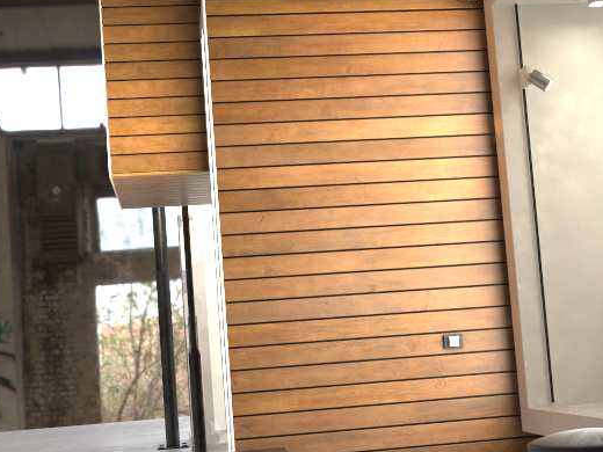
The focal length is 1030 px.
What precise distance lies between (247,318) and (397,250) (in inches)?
39.2

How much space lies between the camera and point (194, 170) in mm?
7337

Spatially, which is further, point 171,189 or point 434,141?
point 171,189

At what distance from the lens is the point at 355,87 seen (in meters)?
6.33

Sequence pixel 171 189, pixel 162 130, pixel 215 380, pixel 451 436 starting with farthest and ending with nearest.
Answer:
pixel 215 380 > pixel 171 189 > pixel 162 130 > pixel 451 436

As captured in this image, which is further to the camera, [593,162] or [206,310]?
[206,310]

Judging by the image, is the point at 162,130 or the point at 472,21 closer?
the point at 472,21

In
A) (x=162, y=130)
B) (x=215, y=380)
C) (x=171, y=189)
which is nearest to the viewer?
(x=162, y=130)

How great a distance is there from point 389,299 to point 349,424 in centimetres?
79

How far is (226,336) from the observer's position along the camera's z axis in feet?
19.8

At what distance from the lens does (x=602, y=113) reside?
6315mm

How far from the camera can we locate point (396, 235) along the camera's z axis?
624 cm

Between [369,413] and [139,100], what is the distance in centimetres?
284

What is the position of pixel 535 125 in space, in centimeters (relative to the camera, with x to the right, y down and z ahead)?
(142, -61, 625)

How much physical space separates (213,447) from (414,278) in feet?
14.6

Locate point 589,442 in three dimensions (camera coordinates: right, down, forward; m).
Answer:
(0.58, 0.43, 2.04)

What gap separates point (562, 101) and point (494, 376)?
1732 millimetres

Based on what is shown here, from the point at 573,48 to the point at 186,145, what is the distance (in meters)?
2.74

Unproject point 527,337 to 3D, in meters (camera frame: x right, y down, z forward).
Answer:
(1.34, 0.67, 6.08)

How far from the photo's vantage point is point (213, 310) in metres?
10.2

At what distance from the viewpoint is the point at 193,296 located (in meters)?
9.41

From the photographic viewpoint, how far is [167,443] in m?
10.7

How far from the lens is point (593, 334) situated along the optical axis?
6.13 m
